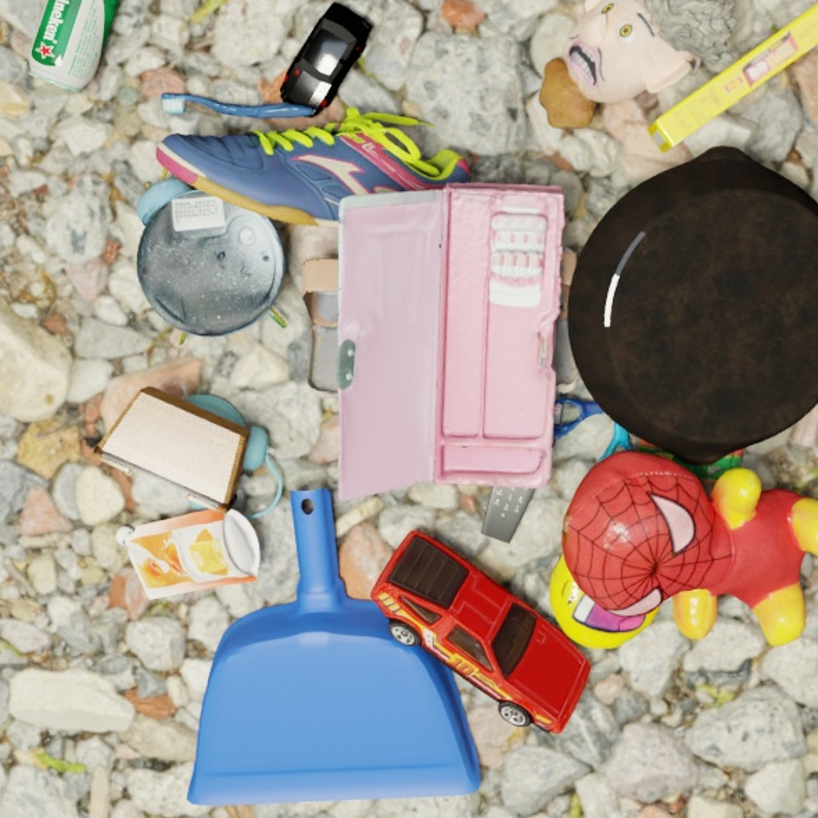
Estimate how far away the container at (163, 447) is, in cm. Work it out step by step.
Edges: (116, 421), (241, 472)
Physical size ≈ 10.6 cm
Size in the image = √((241 − 116)² + (472 − 421)²) = 135 px
Focal length ≈ 1270 px
Distance = focal length × physical size / size in the image = 1270 × 10.6 / 135 = 99.7 cm
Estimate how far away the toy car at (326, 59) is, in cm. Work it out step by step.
Edges: (354, 10), (296, 105)
Physical size ≈ 8.8 cm
Size in the image = √((354 − 296)² + (105 − 10)²) = 111 px
Distance = focal length × physical size / size in the image = 1270 × 8.8 / 111 = 100.7 cm
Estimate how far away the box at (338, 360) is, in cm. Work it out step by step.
Edges: (309, 325), (565, 322)
Physical size ≈ 20.0 cm
Size in the image = √((565 − 309)² + (325 − 322)²) = 256 px
Distance = focal length × physical size / size in the image = 1270 × 20.0 / 256 = 99.2 cm
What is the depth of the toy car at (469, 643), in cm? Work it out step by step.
Edges: (383, 567), (576, 707)
Physical size ≈ 19.0 cm
Size in the image = √((576 − 383)² + (707 − 567)²) = 238 px
Distance = focal length × physical size / size in the image = 1270 × 19.0 / 238 = 101.4 cm
